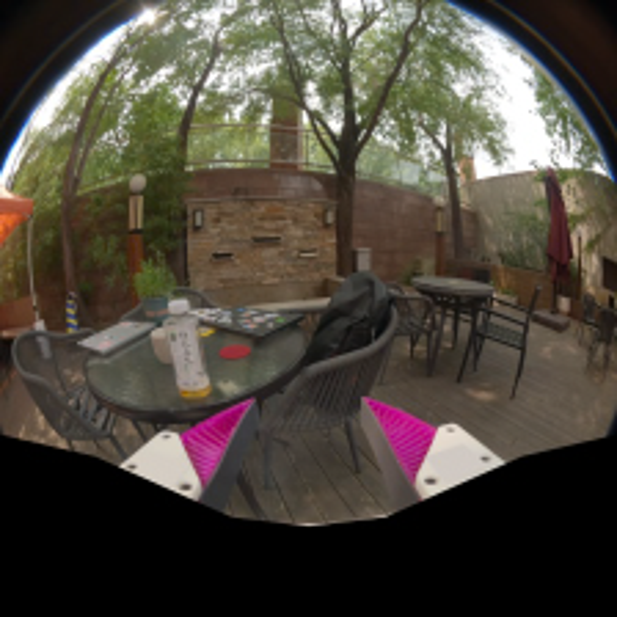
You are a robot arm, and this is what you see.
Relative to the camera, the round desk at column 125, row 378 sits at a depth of 0.4 m.
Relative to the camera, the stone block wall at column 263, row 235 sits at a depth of 3.7 m.
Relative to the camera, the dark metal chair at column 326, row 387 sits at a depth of 0.7 m.
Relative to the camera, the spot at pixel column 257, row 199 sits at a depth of 3.6 m.
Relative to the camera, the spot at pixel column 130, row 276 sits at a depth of 2.3 m.
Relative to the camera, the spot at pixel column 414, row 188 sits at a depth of 4.5 m.
